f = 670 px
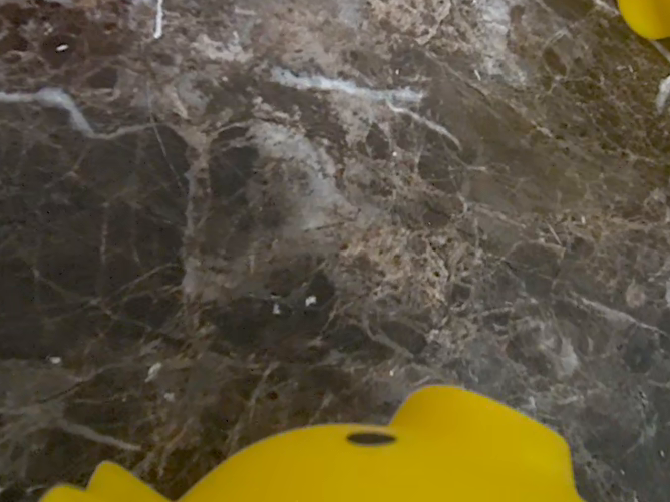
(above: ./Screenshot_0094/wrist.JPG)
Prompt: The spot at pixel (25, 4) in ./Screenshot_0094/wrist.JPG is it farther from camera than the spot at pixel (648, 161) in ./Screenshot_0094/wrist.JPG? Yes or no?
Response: No.

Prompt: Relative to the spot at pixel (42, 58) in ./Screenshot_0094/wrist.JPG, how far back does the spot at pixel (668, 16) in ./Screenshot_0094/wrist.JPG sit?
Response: 62 mm.

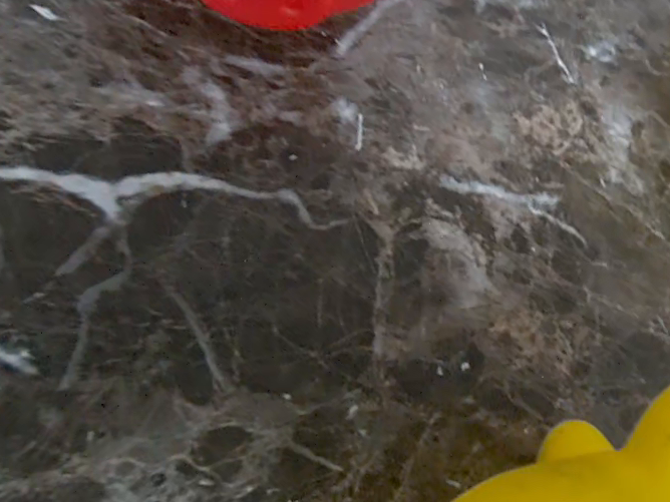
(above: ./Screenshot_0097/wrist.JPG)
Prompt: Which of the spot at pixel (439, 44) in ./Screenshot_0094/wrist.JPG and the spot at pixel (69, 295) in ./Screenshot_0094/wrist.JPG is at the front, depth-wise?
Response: The spot at pixel (69, 295) in ./Screenshot_0094/wrist.JPG.

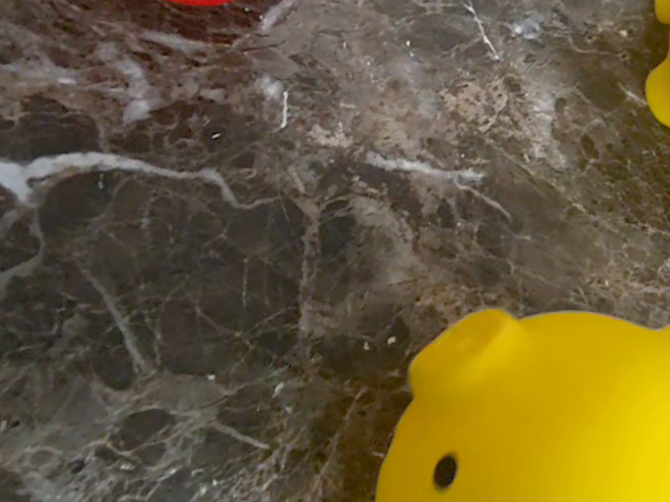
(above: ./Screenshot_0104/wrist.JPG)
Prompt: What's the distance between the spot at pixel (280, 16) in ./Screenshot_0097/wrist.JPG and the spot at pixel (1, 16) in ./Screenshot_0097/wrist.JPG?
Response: 88 mm.

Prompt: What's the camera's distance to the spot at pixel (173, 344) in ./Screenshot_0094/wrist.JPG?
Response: 162 mm.

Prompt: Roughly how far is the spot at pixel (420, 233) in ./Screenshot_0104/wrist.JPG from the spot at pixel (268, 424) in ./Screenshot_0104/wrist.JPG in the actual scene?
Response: 78 mm.

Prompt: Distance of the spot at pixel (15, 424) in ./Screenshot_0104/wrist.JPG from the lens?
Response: 185 mm.

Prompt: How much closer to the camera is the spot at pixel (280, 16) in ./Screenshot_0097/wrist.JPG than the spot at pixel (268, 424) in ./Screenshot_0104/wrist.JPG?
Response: 30 mm.

